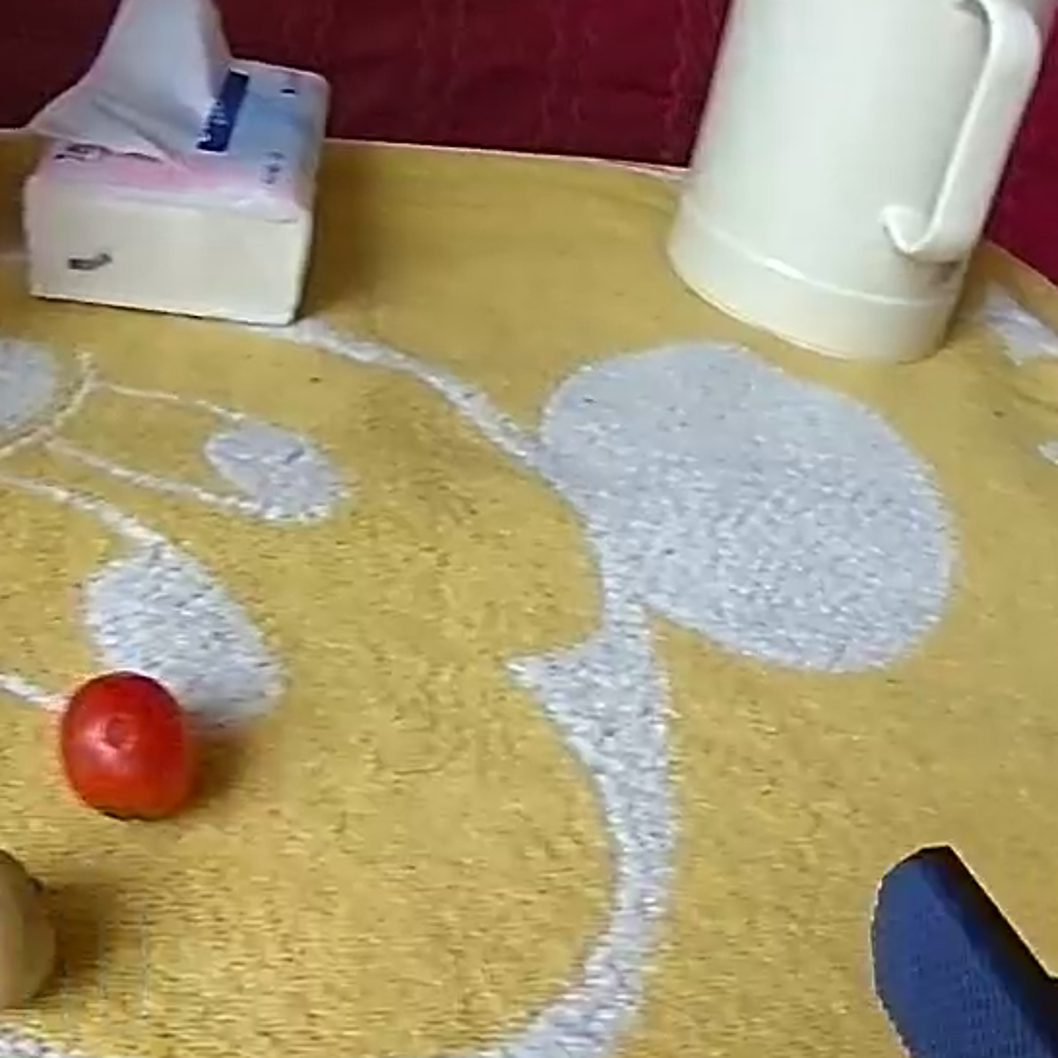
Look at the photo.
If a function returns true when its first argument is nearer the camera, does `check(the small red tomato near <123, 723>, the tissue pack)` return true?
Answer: Yes.
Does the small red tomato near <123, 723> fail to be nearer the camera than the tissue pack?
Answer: No.
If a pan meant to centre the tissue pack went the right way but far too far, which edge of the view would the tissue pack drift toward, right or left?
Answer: Right.
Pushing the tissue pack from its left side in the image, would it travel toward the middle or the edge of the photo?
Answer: The middle.
